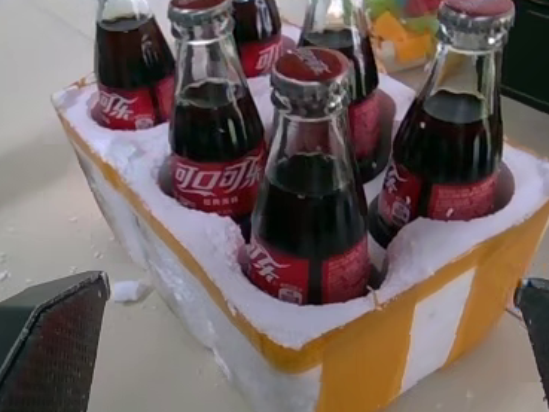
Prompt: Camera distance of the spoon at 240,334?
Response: spoon not found

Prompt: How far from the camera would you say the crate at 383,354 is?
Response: 254 mm

